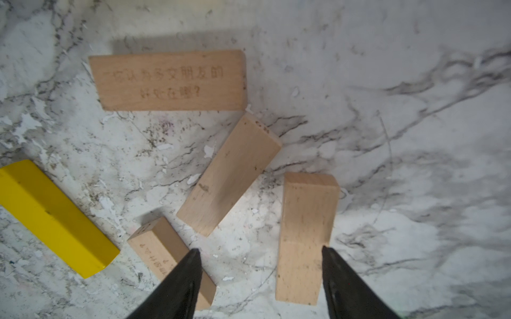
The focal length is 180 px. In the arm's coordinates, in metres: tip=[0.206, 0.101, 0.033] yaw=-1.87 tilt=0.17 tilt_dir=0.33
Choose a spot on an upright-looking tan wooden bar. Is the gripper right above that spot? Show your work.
Upright-looking tan wooden bar: pixel (306, 235)
Spot straight below the gripper: (262, 221)
Gap right in the image ≈ 0.028 m
Gap up in the image ≈ 0.003 m
Image right, in the arm's axes = (cos(yaw), sin(yaw)) = (cos(-1.87), sin(-1.87)) = (-0.295, -0.956)
Image up, in the arm's axes = (-sin(yaw), cos(yaw)) = (0.956, -0.295)
Move = gap right * image right + gap up * image up = 0.028 * (-0.295, -0.956) + 0.003 * (0.956, -0.295) = (-0.005, -0.028) m
New position = tip + move = (0.206, 0.101) + (-0.005, -0.028) = (0.201, 0.073) m
Distance to move = sqrt((-0.005)^2 + (-0.028)^2) = 0.028 m
Lined up (within 0.02 m)? 0.028 >= 0.02, so no
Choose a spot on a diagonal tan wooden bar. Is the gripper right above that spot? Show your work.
Diagonal tan wooden bar: pixel (229, 176)
Spot straight below the gripper: (262, 221)
Gap right in the image ≈ -0.018 m
Gap up in the image ≈ 0.037 m
Image right, in the arm's axes = (cos(yaw), sin(yaw)) = (cos(-1.87), sin(-1.87)) = (-0.295, -0.956)
Image up, in the arm's axes = (-sin(yaw), cos(yaw)) = (0.956, -0.295)
Move = gap right * image right + gap up * image up = -0.018 * (-0.295, -0.956) + 0.037 * (0.956, -0.295) = (0.041, 0.006) m
New position = tip + move = (0.206, 0.101) + (0.041, 0.006) = (0.247, 0.107) m
Distance to move = sqrt(0.041^2 + 0.006^2) = 0.041 m
Lined up (within 0.02 m)? 0.041 >= 0.02, so no
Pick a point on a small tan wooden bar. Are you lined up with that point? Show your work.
Small tan wooden bar: pixel (168, 257)
Spot straight below the gripper: (262, 221)
Gap right in the image ≈ -0.064 m
Gap up in the image ≈ -0.025 m
Image right, in the arm's axes = (cos(yaw), sin(yaw)) = (cos(-1.87), sin(-1.87)) = (-0.295, -0.956)
Image up, in the arm's axes = (-sin(yaw), cos(yaw)) = (0.956, -0.295)
Move = gap right * image right + gap up * image up = -0.064 * (-0.295, -0.956) + (-0.025) * (0.956, -0.295) = (-0.005, 0.069) m
New position = tip + move = (0.206, 0.101) + (-0.005, 0.069) = (0.201, 0.170) m
Distance to move = sqrt((-0.005)^2 + 0.069^2) = 0.069 m
Lined up (within 0.02 m)? 0.069 >= 0.02, so no
